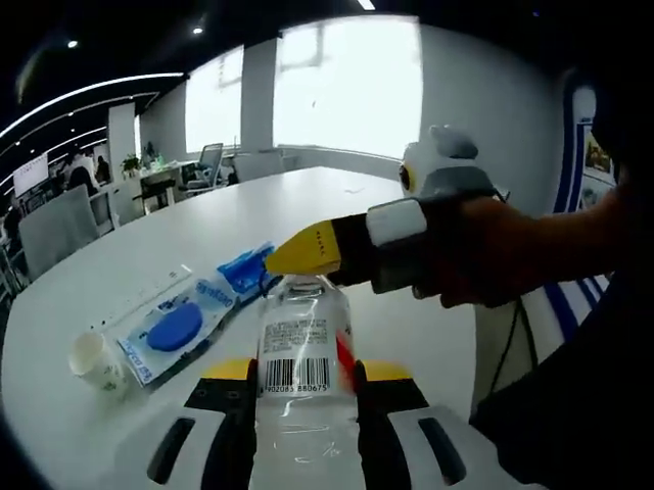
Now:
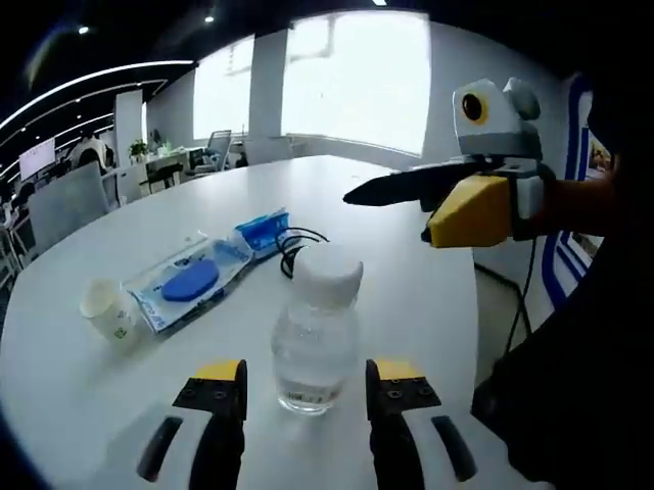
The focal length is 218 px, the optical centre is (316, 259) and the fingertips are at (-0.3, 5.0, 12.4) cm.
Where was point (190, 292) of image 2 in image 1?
[175, 341]
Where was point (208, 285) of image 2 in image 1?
[192, 334]
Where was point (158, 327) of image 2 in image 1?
[145, 379]
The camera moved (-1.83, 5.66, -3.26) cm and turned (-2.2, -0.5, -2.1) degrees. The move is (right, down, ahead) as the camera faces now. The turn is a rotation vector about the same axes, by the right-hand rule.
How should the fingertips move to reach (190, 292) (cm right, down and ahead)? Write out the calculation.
Same point in image 1: (175, 341)
Lens distortion: too large to triangulate
Depth ≈ 30.3 cm
Right of the camera ≈ -20.1 cm
Down from the camera ≈ 5.3 cm
From the fingertips = (right, down, depth) - fingertips = (-20.1, 5.3, 30.3) - (-0.3, 5.0, 12.4) = (-19.8, 0.3, 17.9) cm
Between the fingers? no
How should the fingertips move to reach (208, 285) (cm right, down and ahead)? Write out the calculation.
Same point in image 1: (192, 334)
Lens distortion: too large to triangulate
Depth ≈ 32.4 cm
Right of the camera ≈ -17.6 cm
Down from the camera ≈ 4.3 cm
From the fingertips = (right, down, depth) - fingertips = (-17.6, 4.3, 32.4) - (-0.3, 5.0, 12.4) = (-17.3, -0.7, 20.0) cm
Between the fingers? no
